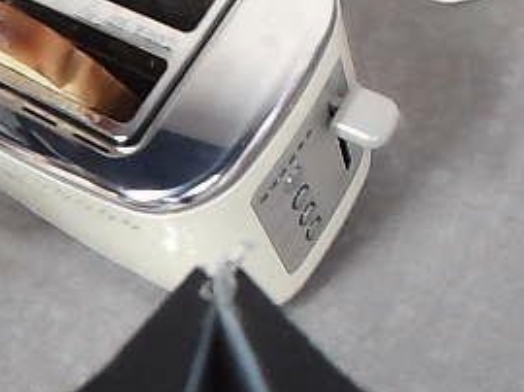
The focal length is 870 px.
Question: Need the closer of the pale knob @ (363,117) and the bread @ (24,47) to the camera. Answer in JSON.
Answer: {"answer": "bread"}

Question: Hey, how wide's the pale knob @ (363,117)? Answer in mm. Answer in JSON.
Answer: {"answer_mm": 28}

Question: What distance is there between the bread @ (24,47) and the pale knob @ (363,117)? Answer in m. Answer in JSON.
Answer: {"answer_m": 0.158}

